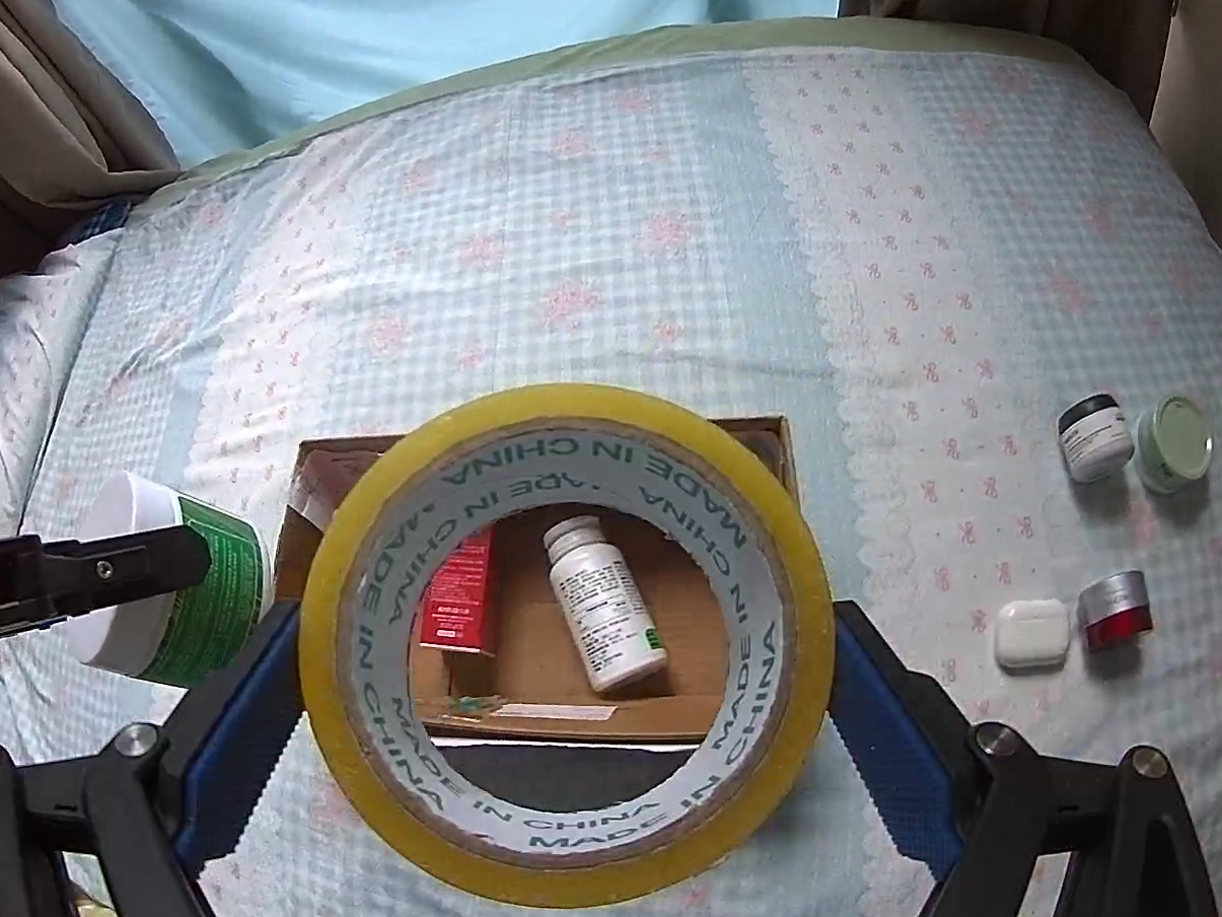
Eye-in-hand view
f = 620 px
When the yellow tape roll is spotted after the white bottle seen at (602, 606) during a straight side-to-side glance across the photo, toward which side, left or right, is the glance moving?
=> left
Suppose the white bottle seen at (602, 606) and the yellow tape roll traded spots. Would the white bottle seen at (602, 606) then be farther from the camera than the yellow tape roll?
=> no
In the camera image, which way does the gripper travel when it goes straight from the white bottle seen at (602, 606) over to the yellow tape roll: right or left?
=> left
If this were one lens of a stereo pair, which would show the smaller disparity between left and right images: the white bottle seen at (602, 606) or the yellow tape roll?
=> the white bottle
